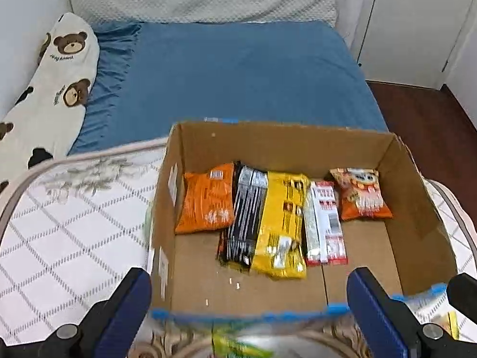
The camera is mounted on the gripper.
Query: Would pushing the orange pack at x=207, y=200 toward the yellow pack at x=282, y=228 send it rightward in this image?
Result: Yes.
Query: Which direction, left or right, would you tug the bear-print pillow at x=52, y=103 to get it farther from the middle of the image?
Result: Left.
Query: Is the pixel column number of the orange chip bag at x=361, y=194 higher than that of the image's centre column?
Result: Yes.
